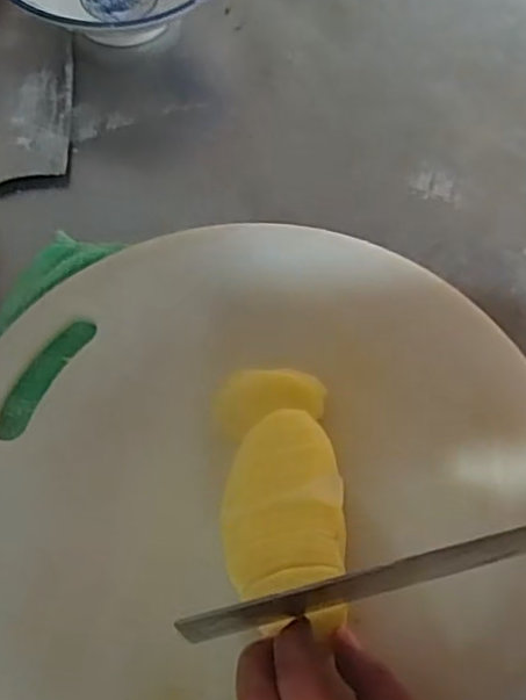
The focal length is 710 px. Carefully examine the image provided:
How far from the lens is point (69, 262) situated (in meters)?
0.48

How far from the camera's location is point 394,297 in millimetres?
472

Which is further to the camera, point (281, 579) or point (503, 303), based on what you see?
point (503, 303)

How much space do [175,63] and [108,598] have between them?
413 millimetres

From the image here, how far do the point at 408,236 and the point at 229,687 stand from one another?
31.9 centimetres

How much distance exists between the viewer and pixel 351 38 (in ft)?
1.95

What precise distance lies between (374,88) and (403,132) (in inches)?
1.98

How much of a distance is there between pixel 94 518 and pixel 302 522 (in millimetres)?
123

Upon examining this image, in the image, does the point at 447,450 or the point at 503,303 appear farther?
the point at 503,303

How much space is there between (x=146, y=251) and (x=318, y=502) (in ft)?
0.68

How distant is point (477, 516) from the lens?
1.331 ft

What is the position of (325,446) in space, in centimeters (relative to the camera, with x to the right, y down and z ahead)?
(3.6, 5.5, 40.2)

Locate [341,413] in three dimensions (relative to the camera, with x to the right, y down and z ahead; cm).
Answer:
(4.8, 3.9, 43.0)

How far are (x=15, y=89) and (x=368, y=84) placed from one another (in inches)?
10.92

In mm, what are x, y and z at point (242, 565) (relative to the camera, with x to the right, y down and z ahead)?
(-11, 112, 365)

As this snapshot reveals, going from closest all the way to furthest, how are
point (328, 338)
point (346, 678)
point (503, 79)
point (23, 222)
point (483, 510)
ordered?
1. point (346, 678)
2. point (483, 510)
3. point (328, 338)
4. point (23, 222)
5. point (503, 79)

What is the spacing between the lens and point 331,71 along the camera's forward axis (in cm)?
58.3

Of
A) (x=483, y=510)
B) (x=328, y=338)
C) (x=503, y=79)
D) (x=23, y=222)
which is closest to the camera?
(x=483, y=510)

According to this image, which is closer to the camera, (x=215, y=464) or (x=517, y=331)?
(x=215, y=464)

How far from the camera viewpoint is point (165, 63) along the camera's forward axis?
0.58 metres

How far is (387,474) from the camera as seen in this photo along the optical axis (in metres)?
0.41

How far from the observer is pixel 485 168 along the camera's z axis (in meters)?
0.54

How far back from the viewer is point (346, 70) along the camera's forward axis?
0.58 m
